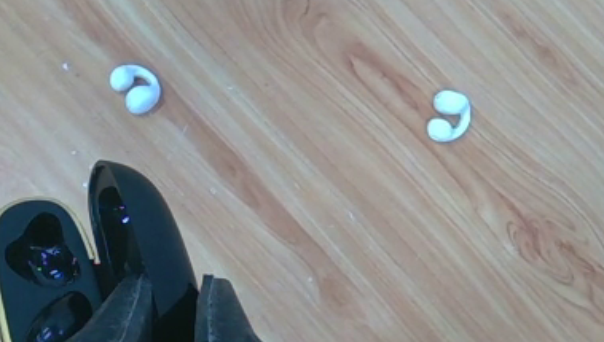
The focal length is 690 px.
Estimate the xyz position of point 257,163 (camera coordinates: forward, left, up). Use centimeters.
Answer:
(36.8, 2.5, 0.4)

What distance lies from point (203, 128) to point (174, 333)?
0.242 meters

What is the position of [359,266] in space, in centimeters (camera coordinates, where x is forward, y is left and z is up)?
(37.0, -2.9, -5.1)

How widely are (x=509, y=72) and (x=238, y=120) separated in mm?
154

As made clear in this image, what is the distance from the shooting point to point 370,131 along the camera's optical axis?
0.383m

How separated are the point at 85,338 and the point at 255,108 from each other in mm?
279

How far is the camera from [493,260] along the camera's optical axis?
1.263 ft

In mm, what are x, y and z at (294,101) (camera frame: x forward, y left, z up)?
(378, 6, 38)

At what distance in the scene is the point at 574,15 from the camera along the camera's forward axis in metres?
0.418

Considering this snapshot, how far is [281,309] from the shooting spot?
358 mm

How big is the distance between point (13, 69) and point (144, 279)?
261 millimetres

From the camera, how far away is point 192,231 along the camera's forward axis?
356 mm

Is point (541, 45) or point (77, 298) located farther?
point (541, 45)

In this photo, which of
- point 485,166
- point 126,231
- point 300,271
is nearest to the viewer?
point 126,231

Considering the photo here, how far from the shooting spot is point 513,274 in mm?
386

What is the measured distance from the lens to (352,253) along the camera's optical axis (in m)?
0.371

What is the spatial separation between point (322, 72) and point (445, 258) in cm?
12.0

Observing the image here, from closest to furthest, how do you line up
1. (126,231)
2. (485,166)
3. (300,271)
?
(126,231) < (300,271) < (485,166)

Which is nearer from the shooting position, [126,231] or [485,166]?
[126,231]

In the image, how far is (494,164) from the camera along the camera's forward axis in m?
0.394

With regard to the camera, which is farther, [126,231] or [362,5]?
[362,5]

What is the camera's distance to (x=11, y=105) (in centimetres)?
34.7
